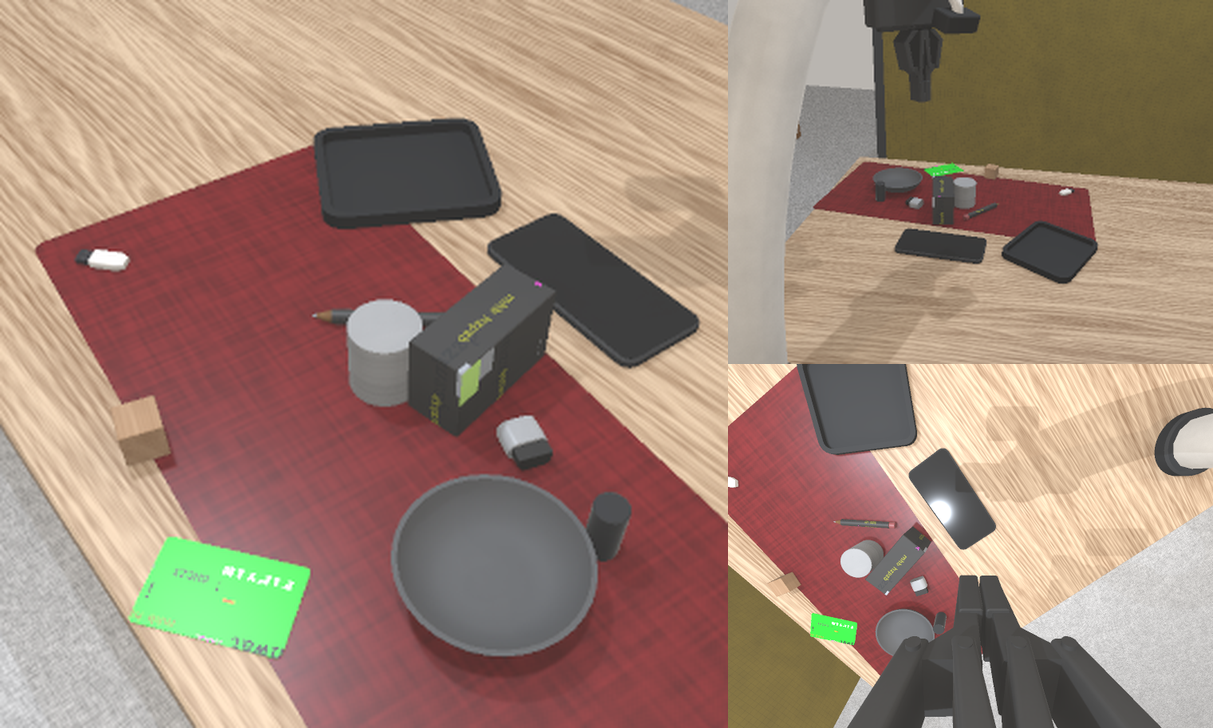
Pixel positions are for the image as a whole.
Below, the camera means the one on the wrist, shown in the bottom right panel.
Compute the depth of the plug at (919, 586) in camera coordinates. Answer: 38.1 centimetres
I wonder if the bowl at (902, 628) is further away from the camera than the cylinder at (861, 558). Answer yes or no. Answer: Yes
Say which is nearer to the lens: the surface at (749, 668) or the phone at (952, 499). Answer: The phone at (952, 499)
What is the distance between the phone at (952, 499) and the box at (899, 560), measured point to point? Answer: 12.5 centimetres
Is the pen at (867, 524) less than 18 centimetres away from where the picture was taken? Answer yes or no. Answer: No
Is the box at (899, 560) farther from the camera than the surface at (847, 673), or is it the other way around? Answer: The surface at (847, 673)
